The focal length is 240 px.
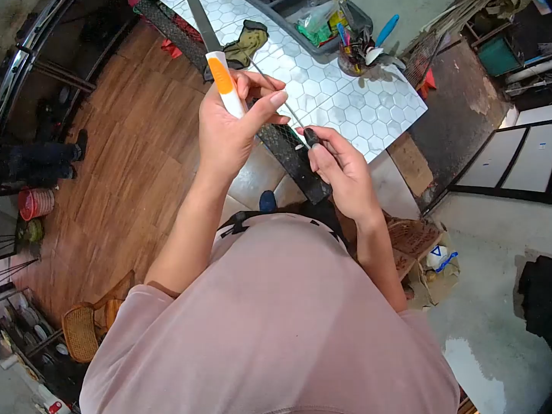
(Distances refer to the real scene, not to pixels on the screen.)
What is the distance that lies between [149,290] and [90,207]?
5.492 feet

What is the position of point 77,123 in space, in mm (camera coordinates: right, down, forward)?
(-1558, -668, 1275)

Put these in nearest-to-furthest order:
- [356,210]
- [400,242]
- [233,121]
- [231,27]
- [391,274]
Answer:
[233,121] < [356,210] < [391,274] < [231,27] < [400,242]

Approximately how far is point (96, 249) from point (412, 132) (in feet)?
8.312

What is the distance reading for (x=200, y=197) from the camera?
10.34 inches

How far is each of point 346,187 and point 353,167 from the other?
2.7cm

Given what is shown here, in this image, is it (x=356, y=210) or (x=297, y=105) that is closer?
(x=356, y=210)

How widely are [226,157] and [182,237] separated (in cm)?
12.7

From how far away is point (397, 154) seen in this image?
1.369 meters

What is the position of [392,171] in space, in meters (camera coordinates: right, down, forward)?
(0.760, -0.221, 1.379)

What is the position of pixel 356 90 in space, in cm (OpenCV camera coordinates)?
(28.3, -38.3, 68.4)

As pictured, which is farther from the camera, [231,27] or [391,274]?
[231,27]

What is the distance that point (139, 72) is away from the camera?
1.327 m

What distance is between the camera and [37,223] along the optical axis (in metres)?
1.305

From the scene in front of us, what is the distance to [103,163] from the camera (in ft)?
4.567

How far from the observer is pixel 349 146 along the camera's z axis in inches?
11.12

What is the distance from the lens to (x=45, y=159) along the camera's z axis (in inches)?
47.80

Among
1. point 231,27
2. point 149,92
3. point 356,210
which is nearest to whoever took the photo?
point 356,210

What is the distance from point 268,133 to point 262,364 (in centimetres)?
65.2

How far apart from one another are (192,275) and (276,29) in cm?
81.4

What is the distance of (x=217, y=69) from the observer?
19.9 cm

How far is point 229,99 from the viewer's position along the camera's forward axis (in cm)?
22.4

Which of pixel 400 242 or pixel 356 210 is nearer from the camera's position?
pixel 356 210
